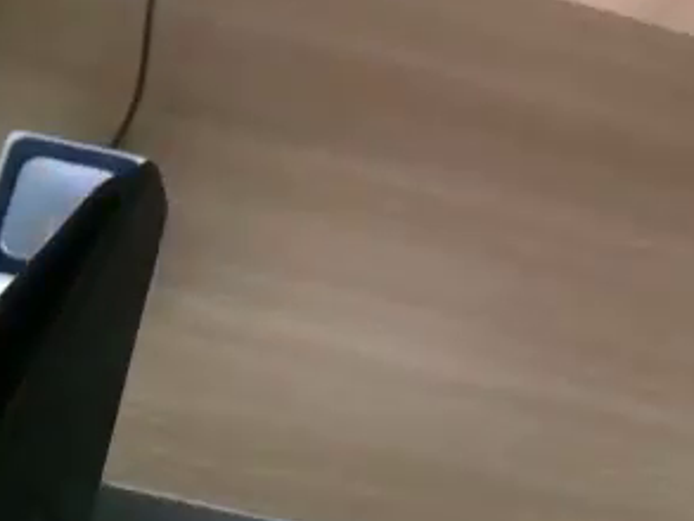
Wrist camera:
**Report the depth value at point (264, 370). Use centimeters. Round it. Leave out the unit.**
54

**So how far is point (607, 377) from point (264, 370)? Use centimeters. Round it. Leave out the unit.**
25

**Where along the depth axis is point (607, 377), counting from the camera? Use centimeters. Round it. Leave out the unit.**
57

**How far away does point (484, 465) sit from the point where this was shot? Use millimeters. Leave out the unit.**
541

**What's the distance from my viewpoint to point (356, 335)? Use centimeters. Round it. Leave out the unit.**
56

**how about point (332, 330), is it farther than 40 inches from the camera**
no

